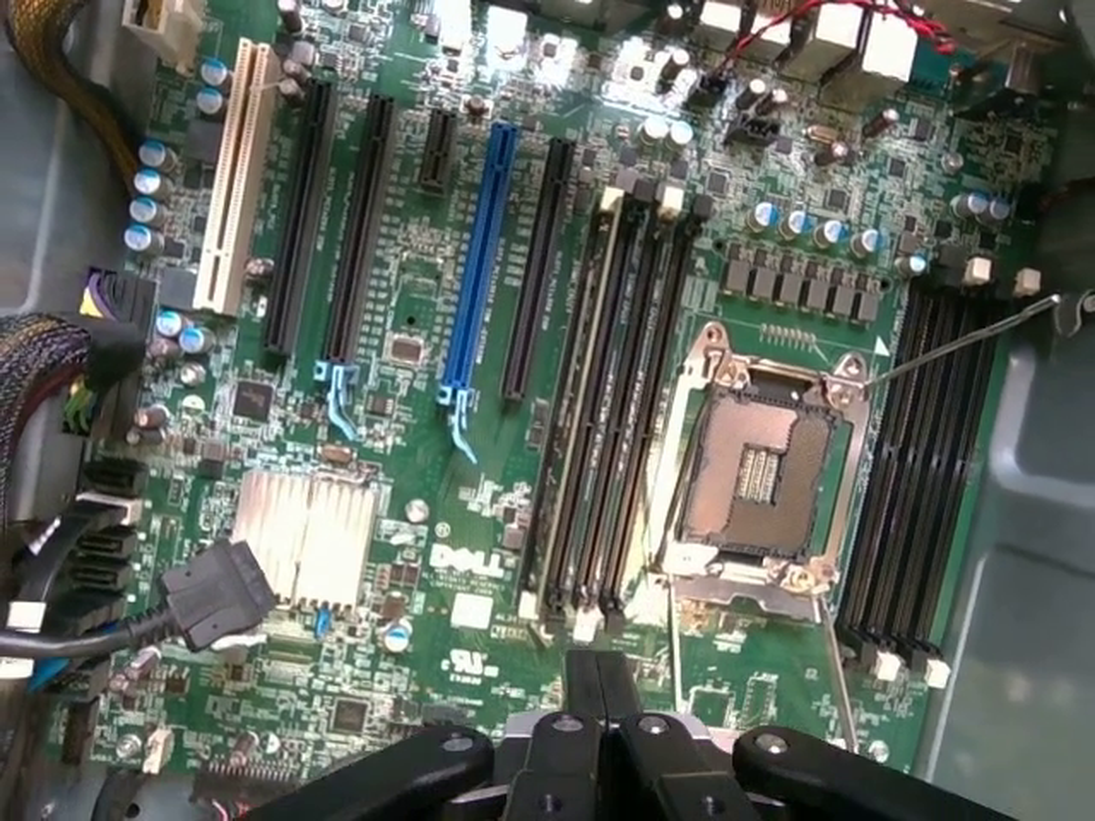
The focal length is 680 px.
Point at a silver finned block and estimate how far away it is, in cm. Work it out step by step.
Position in the image: (305, 534)
Edges: (235, 521), (369, 550)
Apparent span = √((369 - 235)² + (550 - 521)²) = 137 px
Real span ≈ 4.5 cm
Distance from the camera = focal length × real span / apparent span = 680 × 4.5 / 137 = 22.3 cm
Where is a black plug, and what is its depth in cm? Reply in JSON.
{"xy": [221, 592], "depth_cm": 17.3}
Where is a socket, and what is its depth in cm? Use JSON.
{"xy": [753, 460], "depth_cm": 25.1}
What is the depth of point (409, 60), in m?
0.228
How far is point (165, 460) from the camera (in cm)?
22.8
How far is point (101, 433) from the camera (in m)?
0.210
